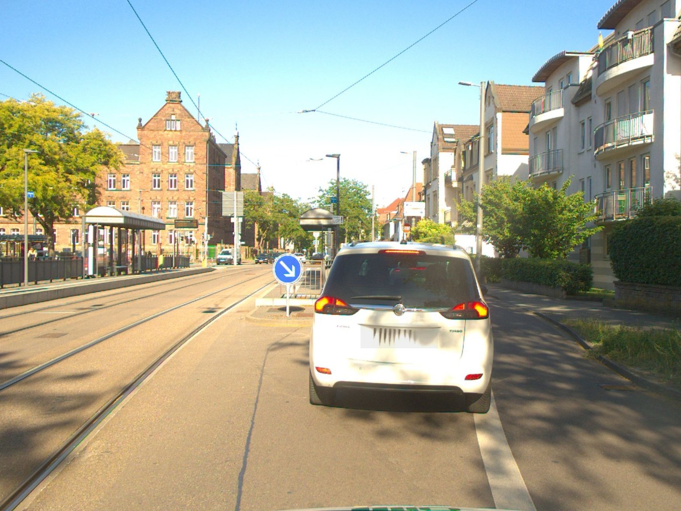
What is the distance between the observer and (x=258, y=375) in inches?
337

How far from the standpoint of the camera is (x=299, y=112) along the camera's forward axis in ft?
69.9

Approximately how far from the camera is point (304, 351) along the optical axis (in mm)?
10672

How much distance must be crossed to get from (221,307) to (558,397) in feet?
42.8

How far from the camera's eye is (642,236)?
674 inches

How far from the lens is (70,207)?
176 feet

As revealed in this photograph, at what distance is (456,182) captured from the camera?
63.5m

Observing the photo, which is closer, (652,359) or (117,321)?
(652,359)

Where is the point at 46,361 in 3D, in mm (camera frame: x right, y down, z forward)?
(-4115, 1418, 9809)

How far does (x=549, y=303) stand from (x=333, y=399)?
16147mm

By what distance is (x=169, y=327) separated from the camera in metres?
14.2

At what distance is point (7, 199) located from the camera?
50353 millimetres

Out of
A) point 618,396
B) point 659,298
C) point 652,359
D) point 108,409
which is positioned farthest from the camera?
point 659,298

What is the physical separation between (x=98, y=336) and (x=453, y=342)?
27.7ft

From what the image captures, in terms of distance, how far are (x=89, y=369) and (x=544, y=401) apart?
5767 mm

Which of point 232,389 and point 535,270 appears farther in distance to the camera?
point 535,270

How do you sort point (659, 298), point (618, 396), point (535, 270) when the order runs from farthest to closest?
point (535, 270) → point (659, 298) → point (618, 396)

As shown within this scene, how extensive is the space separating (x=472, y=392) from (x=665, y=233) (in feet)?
38.3

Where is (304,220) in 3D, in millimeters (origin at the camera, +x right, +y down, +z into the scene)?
(-1663, -1518, 31462)

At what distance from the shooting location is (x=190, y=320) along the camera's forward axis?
15.7 m

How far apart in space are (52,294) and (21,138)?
3801 centimetres

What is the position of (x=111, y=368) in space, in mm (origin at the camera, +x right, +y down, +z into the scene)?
(-3040, 1433, 9267)

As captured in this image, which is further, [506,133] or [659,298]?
[506,133]
